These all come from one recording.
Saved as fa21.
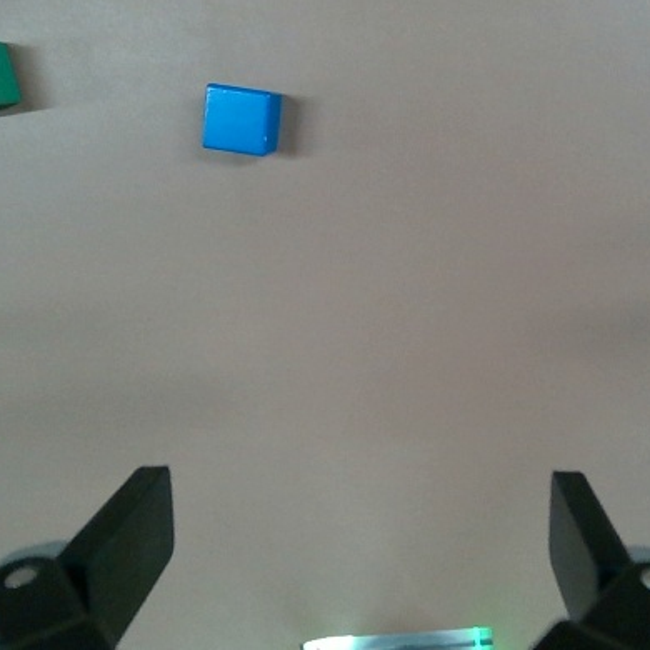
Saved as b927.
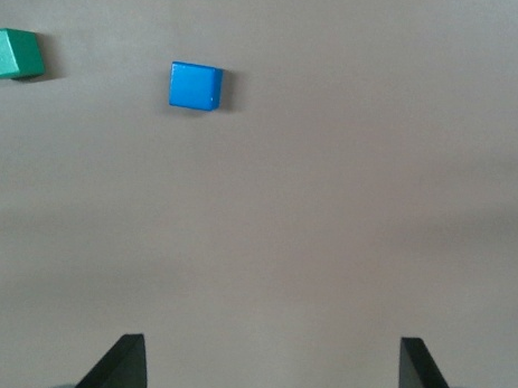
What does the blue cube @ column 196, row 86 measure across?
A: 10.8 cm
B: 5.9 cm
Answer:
B
